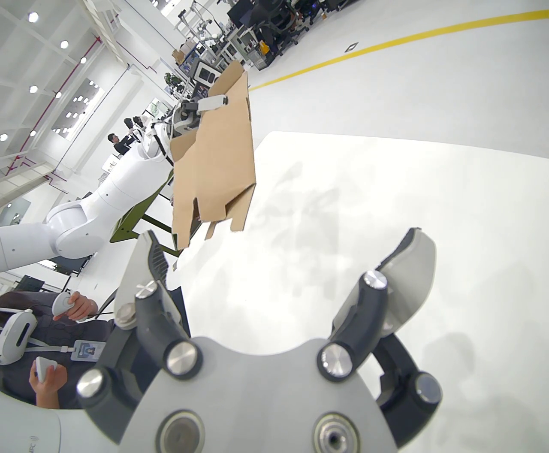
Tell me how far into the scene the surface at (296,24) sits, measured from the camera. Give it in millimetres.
2787
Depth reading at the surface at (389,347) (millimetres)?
74
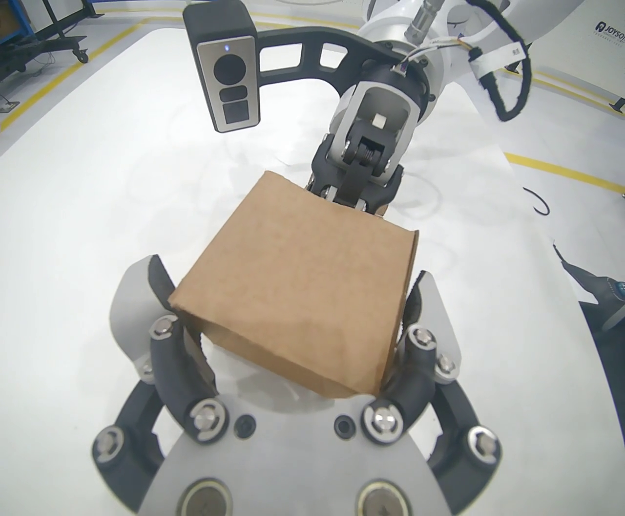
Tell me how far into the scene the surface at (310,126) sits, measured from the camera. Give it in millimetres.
281
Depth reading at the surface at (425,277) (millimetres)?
111
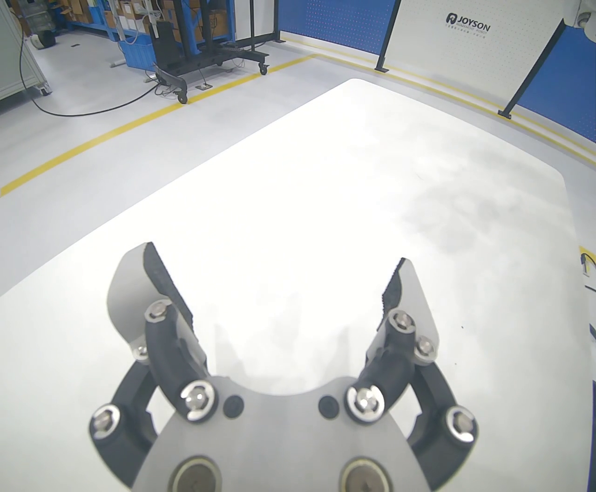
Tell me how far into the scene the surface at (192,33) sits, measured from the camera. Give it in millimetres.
1871
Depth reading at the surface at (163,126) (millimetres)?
1551
